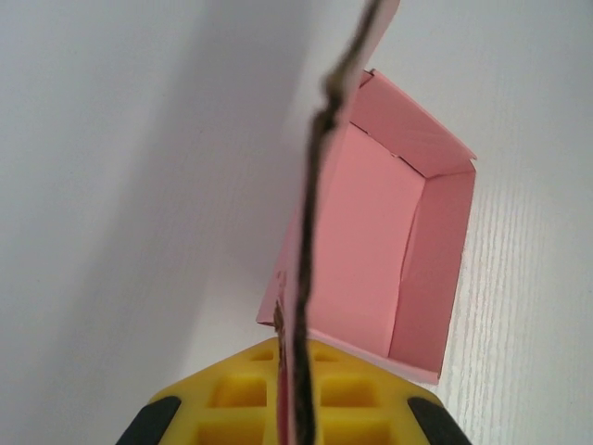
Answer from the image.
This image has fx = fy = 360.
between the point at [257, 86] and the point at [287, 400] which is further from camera The point at [257, 86]
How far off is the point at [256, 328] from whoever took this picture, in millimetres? 266 millimetres
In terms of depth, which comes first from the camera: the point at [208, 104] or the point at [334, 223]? The point at [334, 223]
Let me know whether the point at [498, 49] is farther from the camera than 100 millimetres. Yep
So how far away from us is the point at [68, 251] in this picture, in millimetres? 289 millimetres
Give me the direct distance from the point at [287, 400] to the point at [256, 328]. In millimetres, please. 211 millimetres
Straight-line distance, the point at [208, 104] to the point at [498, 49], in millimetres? 255 millimetres
